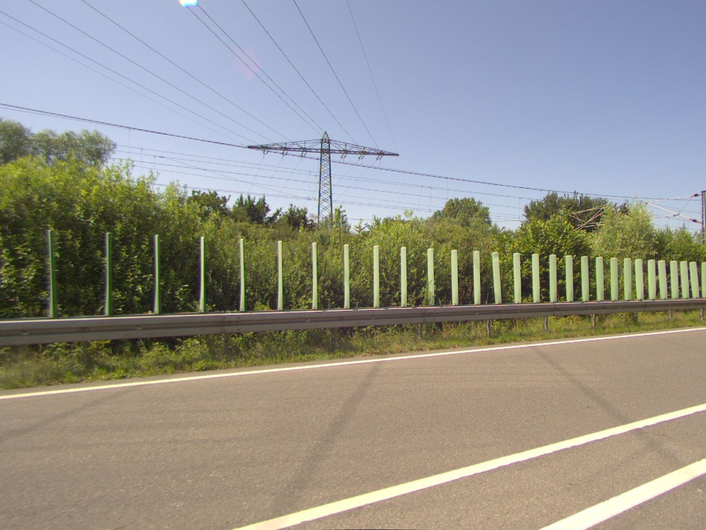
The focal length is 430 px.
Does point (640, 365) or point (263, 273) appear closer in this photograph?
point (640, 365)

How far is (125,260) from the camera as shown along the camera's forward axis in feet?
29.6

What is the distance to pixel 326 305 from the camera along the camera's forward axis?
838cm

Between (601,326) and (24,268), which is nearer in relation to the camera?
(24,268)

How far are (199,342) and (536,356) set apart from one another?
5.76 metres

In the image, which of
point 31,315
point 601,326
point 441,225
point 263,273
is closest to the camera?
point 31,315

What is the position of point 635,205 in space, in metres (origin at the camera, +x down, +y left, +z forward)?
(-2.75, -13.49, 20.04)

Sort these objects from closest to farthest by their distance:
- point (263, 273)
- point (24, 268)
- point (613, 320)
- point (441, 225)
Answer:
point (24, 268), point (263, 273), point (613, 320), point (441, 225)

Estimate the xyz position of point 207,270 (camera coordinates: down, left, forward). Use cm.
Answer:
(12, 307, 938)

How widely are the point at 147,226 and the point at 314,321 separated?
179 inches

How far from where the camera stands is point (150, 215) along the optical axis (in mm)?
9484

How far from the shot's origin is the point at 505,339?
9.38 metres

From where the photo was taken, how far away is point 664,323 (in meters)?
12.4

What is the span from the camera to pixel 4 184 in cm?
809

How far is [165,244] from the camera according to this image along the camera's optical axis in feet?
30.8

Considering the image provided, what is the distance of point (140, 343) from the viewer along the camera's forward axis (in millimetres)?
8596

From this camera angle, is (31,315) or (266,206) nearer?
(31,315)

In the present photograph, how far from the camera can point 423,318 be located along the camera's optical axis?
29.2ft

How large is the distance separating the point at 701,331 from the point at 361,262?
917 centimetres

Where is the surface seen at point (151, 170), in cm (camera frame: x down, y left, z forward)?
(-191, 423, 940)

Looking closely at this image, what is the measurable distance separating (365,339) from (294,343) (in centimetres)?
144

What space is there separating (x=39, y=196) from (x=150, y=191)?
6.11 ft

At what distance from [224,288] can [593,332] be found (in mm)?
8851
